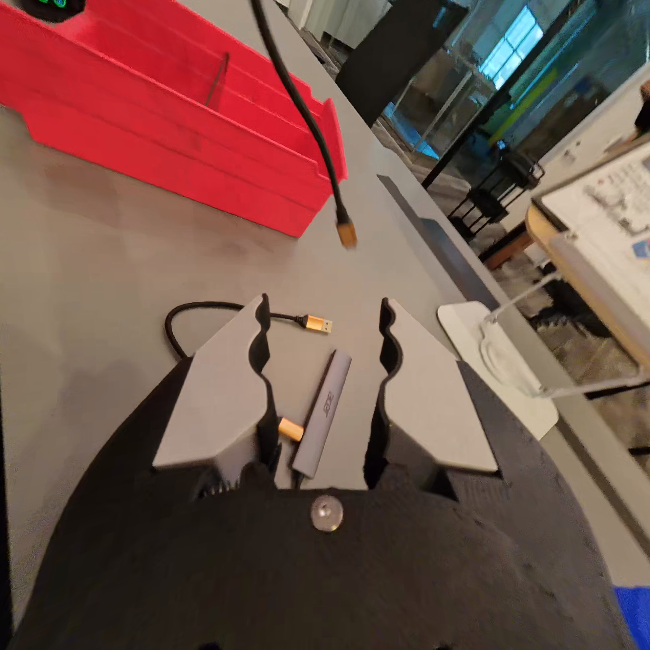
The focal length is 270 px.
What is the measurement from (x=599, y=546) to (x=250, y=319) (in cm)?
51.2

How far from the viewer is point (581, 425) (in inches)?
18.52

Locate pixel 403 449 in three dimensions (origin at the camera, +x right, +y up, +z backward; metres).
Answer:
(0.020, -0.031, -0.068)

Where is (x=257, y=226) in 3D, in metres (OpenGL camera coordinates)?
(-0.084, 0.122, -0.337)

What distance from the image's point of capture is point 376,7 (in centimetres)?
389.6

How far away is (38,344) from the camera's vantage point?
0.178 meters

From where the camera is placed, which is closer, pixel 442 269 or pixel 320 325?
pixel 320 325

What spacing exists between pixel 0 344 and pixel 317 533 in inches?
9.29

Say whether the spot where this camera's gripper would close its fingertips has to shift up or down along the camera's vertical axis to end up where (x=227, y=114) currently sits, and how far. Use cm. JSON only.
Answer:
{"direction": "up", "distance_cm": 29.1}

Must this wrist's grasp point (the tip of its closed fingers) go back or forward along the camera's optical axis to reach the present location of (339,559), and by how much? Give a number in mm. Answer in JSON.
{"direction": "back", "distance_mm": 108}

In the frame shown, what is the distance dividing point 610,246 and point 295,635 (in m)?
0.447

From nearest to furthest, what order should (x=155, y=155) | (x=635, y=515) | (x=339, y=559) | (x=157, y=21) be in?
1. (x=339, y=559)
2. (x=155, y=155)
3. (x=157, y=21)
4. (x=635, y=515)

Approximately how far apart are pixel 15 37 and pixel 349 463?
0.398 metres

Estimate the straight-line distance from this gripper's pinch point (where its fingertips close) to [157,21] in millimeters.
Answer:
425

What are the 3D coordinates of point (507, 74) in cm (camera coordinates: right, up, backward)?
(261.3, 357.4, -389.4)

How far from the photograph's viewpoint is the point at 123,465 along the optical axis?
0.060 meters

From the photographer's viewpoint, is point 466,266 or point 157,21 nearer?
point 157,21

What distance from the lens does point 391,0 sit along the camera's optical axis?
12.600 feet

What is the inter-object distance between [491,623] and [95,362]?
236mm

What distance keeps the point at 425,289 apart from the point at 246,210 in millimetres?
302

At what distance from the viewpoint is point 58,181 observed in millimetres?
243

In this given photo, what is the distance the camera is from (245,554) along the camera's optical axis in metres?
0.044

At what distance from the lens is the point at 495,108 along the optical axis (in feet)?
4.765

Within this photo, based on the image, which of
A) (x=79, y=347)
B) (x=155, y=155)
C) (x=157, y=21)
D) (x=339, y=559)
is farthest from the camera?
(x=157, y=21)

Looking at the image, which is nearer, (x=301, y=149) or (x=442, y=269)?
(x=301, y=149)

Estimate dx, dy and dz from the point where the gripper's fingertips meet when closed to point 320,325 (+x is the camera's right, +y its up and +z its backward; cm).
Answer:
(-0.5, -1.5, -14.3)

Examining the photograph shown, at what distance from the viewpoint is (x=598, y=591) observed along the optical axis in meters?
0.044
